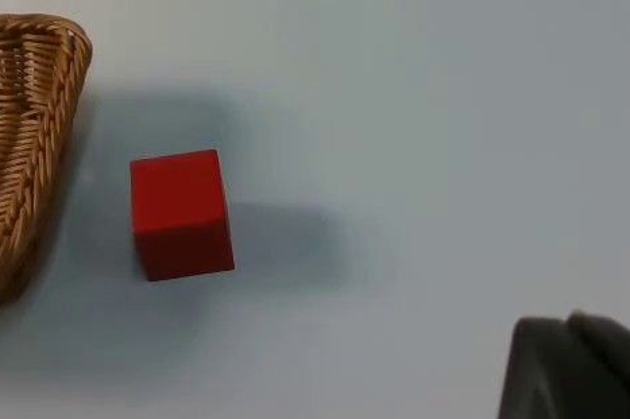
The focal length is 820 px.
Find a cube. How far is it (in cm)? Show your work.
Location: (181, 233)
Edges: (170, 155), (187, 275)
Size in pixels = sqrt((187 - 170)**2 + (275 - 155)**2) = 121 px
True size ~ 6.7 cm
Depth = focal length * true size / size in pixels = 820 * 6.7 / 121 = 45.4 cm
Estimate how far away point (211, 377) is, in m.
0.414
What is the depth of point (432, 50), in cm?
56.2
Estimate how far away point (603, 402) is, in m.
0.093
